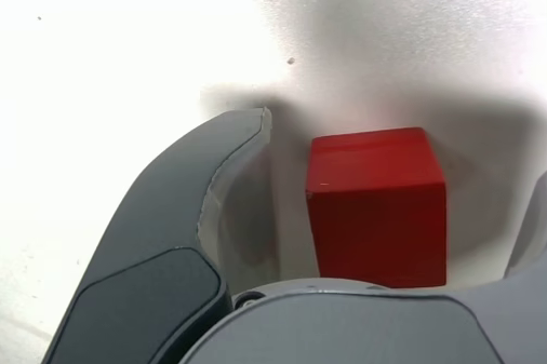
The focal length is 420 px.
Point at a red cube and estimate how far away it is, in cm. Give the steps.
Pixel: (375, 193)
Edges: (308, 207), (445, 207)
Size in the image = 445 - 308 = 137 px
Actual size ~ 3.9 cm
Depth = focal length * actual size / size in the image = 420 * 3.9 / 137 = 12.0 cm
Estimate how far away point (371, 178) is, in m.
0.12
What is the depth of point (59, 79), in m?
0.17
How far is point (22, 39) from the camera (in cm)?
15.9
